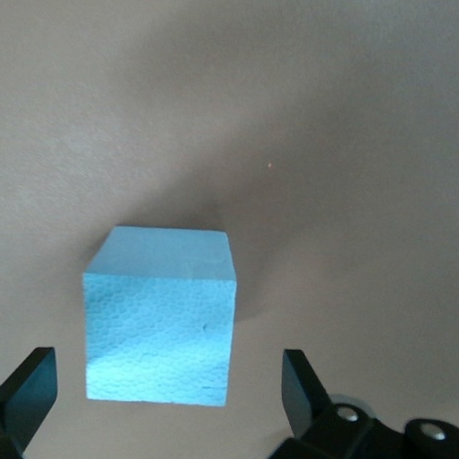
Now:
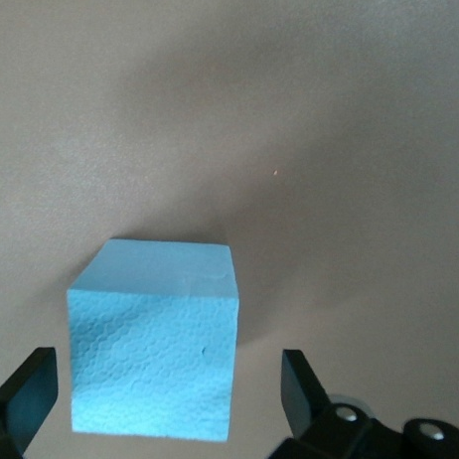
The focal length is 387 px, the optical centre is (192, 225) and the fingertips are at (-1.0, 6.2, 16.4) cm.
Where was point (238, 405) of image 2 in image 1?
[236, 373]
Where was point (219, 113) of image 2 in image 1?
[217, 109]
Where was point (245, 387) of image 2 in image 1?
[241, 360]
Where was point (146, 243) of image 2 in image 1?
[150, 230]
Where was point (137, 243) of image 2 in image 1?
[142, 230]
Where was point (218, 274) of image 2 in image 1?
[217, 259]
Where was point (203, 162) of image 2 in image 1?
[202, 155]
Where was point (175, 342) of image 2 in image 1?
[179, 320]
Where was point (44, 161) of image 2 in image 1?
[54, 153]
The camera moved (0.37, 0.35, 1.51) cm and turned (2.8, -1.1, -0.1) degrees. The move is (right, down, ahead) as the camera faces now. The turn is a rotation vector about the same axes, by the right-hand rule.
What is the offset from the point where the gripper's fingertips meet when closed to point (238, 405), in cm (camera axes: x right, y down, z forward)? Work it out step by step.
In image 1: (236, 373)
Lens distortion: small
Corrected for the turn = (236, 373) rotated by (-2.8, 1.1, 0.1) degrees = (244, 396)
Shift in y = 396 - 405 = -9 px, too small to triangulate
Estimated depth ≈ 21.2 cm
Right of the camera = (x - centre x) * depth / focal length = (238 - 192) * 21.2 / 387 = 2.5 cm
Down from the camera = (y - centre y) * depth / focal length = (405 - 225) * 21.2 / 387 = 9.9 cm
Offset = (right, down, depth) - fingertips = (2.5, 9.9, 21.2) - (-1.0, 6.2, 16.4) = (3.5, 3.7, 4.8) cm
Would closing now pinch that exact spot? no
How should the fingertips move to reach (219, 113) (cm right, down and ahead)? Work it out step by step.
In image 1: (217, 109)
Lens distortion: small
Corrected for the turn = (217, 109) rotated by (-2.8, 1.1, 0.1) degrees = (224, 129)
Shift in y = 129 - 113 = 16 px
Pixels from centre = 129 - 225 = -96 px
Depth = (focal length * move down - pixels from centre * move ahead) / shift = (387 * 0.35 - (-96) * 1.51) / 16 = (135.45 - (-144.96)) / 16 = 280.41 / 16 = 17.5 cm
Right of the camera = (x - centre x) * depth / focal length = (219 - 192) * 17.5 / 387 = 1.2 cm
Down from the camera = (y - centre y) * depth / focal length = (113 - 225) * 17.5 / 387 = -5.1 cm
Offset = (right, down, depth) - fingertips = (1.2, -5.1, 17.5) - (-1.0, 6.2, 16.4) = (2.2, -11.3, 1.1) cm
Would closing now pinch that exact spot? no
